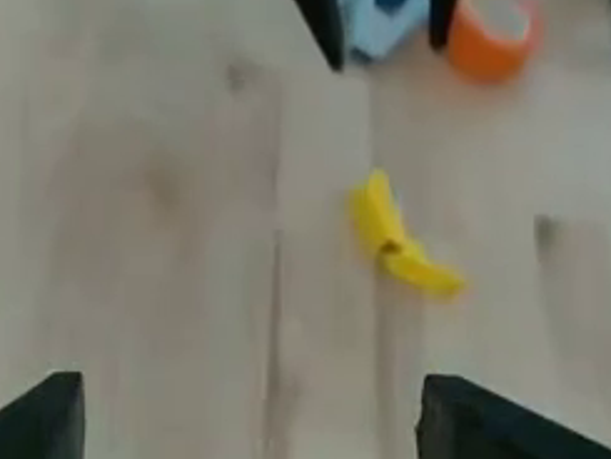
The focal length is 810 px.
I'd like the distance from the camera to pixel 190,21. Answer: It's roughly 40.8 cm from the lens.
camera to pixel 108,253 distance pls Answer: 31.8 cm from the camera.
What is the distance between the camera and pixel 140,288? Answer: I'd say 31.6 cm.
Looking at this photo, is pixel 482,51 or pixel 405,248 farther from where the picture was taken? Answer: Pixel 482,51 is further away.
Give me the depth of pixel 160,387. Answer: The depth is 29.8 cm.
